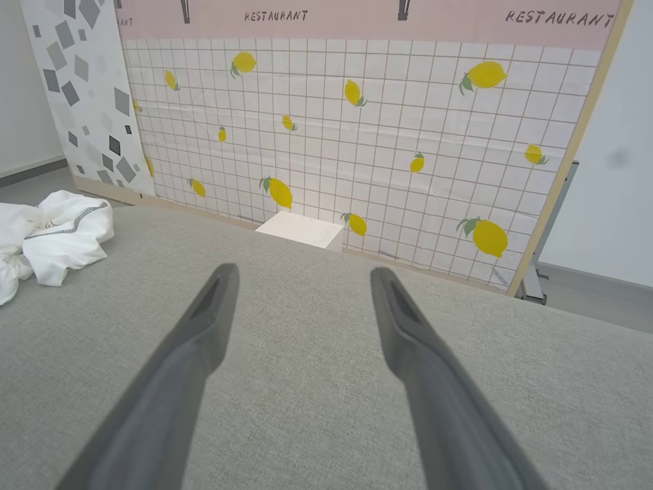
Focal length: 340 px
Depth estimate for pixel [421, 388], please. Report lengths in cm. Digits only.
7.5
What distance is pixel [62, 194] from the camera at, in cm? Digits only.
45.8
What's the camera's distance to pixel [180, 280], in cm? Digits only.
38.1
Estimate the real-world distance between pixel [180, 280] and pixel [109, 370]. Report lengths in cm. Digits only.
13.0
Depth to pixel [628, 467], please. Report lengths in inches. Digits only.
9.3
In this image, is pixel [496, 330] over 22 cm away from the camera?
Yes
